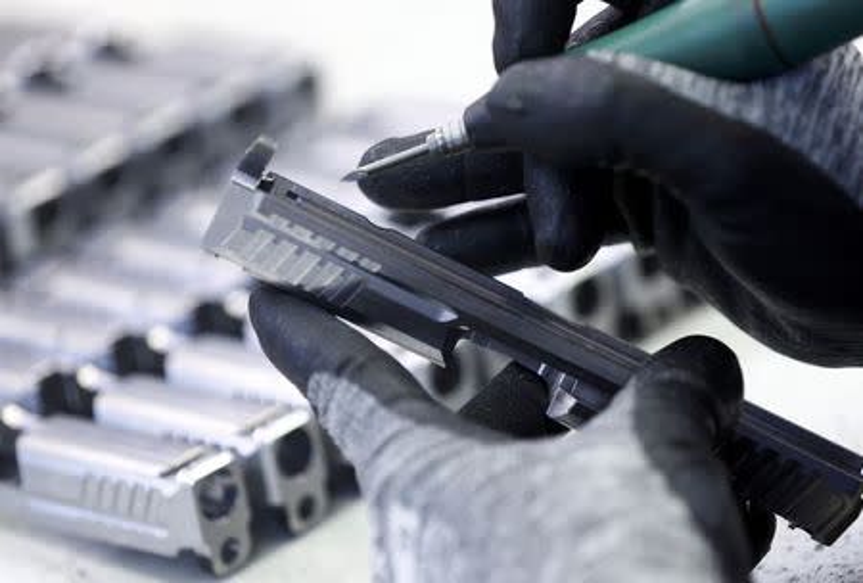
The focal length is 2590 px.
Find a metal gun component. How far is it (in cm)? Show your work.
Location: (234, 430)
Opposite edges: (104, 382), (326, 480)
Apparent span = sqrt((326 - 104)^2 + (480 - 382)^2) = 243 px
True span ≈ 8.5 cm
Depth = focal length * true span / apparent span = 2590 * 8.5 / 243 = 90.6 cm
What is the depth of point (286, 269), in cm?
77.0
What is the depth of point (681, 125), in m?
0.713
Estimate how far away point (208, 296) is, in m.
1.004
